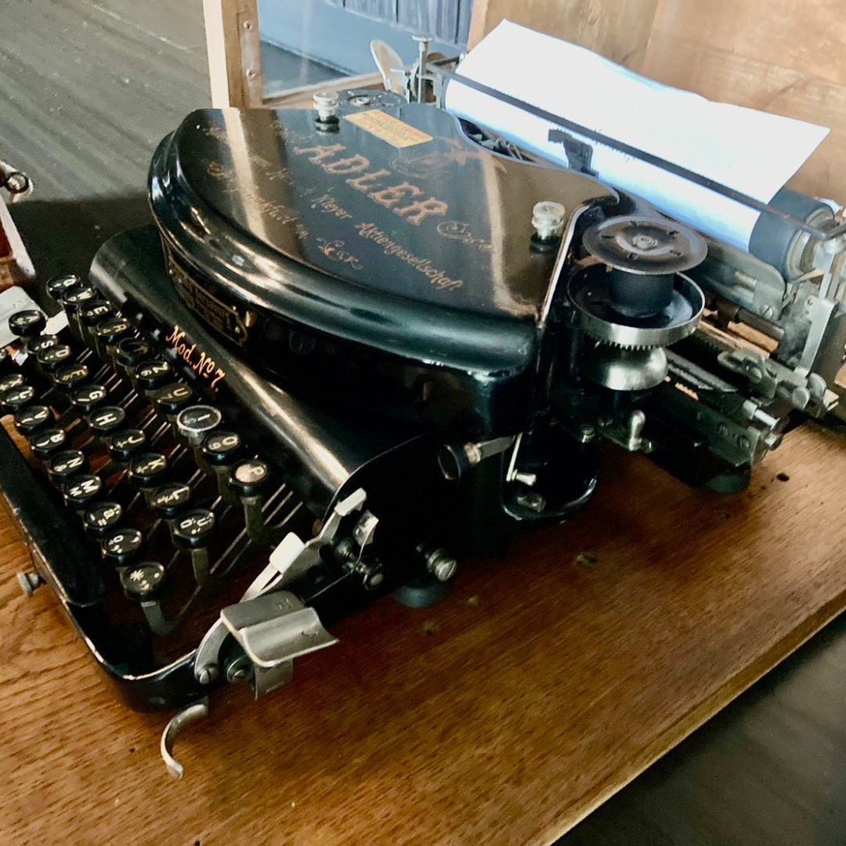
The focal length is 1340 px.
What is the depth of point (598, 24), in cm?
81.6
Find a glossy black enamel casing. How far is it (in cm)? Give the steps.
Pixel: (366, 257)
Endpoints: (150, 172), (542, 321)
Apparent size = √((542 − 150)² + (321 − 172)²) = 419 px
Real size ≈ 18.4 cm
Depth = focal length × real size ÷ apparent size = 1340 × 18.4 ÷ 419 = 58.8 cm
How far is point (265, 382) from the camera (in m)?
0.600
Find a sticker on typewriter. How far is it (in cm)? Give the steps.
Pixel: (388, 128)
Endpoints: (345, 115), (430, 140)
Apparent size = √((430 − 345)² + (140 − 115)²) = 89 px
Real size ≈ 4.5 cm
Depth = focal length × real size ÷ apparent size = 1340 × 4.5 ÷ 89 = 67.8 cm
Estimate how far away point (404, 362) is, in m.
0.546
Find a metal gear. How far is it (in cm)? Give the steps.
Pixel: (625, 325)
Endpoints: (571, 301), (698, 321)
Apparent size = √((698 − 571)² + (321 − 301)²) = 129 px
Real size ≈ 5.2 cm
Depth = focal length × real size ÷ apparent size = 1340 × 5.2 ÷ 129 = 54.0 cm
